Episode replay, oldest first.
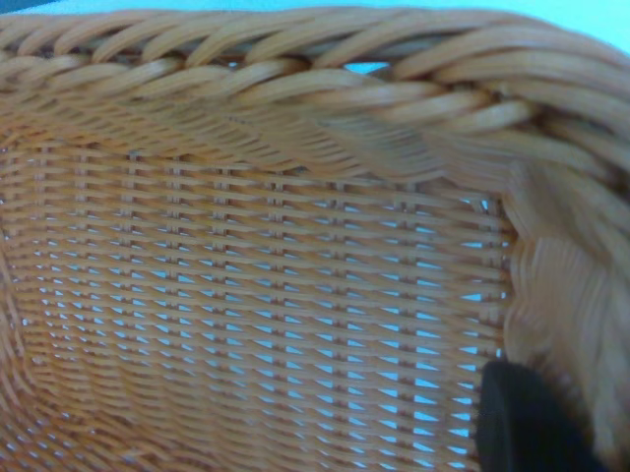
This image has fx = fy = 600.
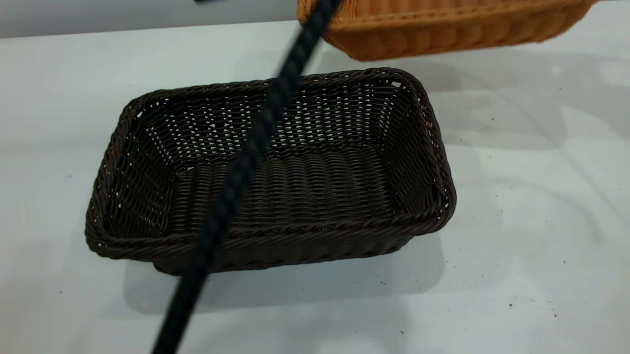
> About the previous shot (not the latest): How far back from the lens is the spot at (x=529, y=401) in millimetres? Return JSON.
{"result_mm": 104}
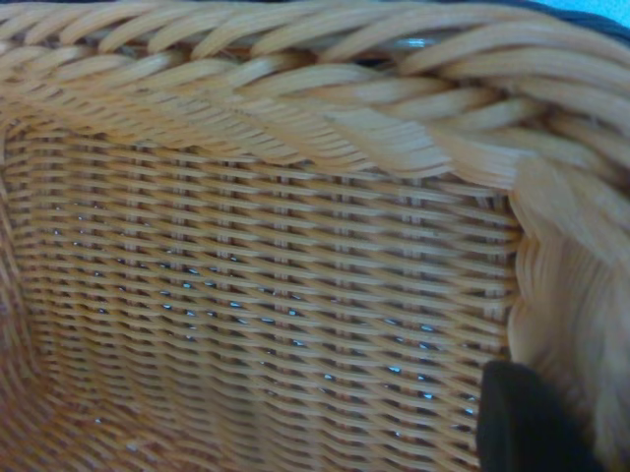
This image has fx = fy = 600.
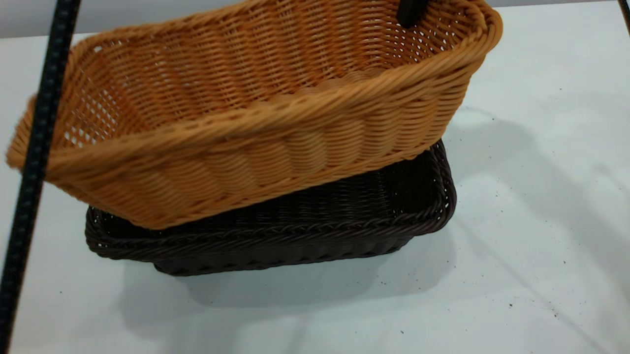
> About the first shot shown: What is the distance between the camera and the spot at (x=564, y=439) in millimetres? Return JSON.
{"result_mm": 93}
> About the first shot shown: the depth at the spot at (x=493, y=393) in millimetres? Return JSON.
{"result_mm": 115}
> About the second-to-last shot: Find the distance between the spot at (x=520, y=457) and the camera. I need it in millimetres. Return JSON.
{"result_mm": 88}
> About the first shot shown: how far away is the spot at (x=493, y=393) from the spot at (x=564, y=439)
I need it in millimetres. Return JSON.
{"result_mm": 23}
